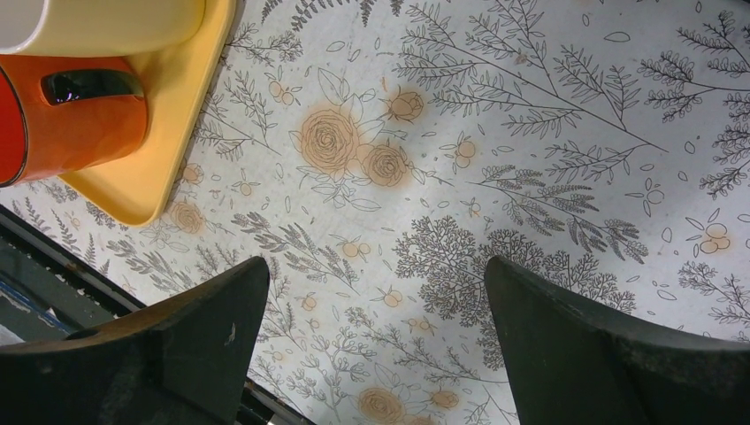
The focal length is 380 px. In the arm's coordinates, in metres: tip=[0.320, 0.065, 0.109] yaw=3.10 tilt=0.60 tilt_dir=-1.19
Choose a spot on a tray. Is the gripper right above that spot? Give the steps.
Tray: at (126, 185)
Spot straight below the gripper: (423, 194)
Gap right in the image: about -0.242 m
Gap up in the image: about -0.008 m, ignoring height (the point only appears above the landing spot because of the viewpoint)
Image right, in the arm's axes = (cos(yaw), sin(yaw)) = (cos(3.10), sin(3.10)) = (-0.999, 0.042)
Image up, in the arm's axes = (-sin(yaw), cos(yaw)) = (-0.042, -0.999)
Move = gap right * image right + gap up * image up = -0.242 * (-0.999, 0.042) + (-0.008) * (-0.042, -0.999) = (0.242, -0.002) m
New position = tip + move = (0.320, 0.065) + (0.242, -0.002) = (0.562, 0.063) m
Distance to move = sqrt(0.242^2 + (-0.002)^2) = 0.242 m
Lined up (within 0.02 m)? 0.242 >= 0.02, so no
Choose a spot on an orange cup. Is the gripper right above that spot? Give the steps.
Orange cup: at (73, 117)
Spot straight below the gripper: (423, 194)
Gap right in the image: about -0.195 m
Gap up in the image: about 0.051 m
Image right, in the arm's axes = (cos(yaw), sin(yaw)) = (cos(3.10), sin(3.10)) = (-0.999, 0.042)
Image up, in the arm's axes = (-sin(yaw), cos(yaw)) = (-0.042, -0.999)
Move = gap right * image right + gap up * image up = -0.195 * (-0.999, 0.042) + 0.051 * (-0.042, -0.999) = (0.193, -0.059) m
New position = tip + move = (0.320, 0.065) + (0.193, -0.059) = (0.513, 0.006) m
Distance to move = sqrt(0.193^2 + (-0.059)^2) = 0.202 m
Lined up (within 0.02 m)? 0.202 >= 0.02, so no
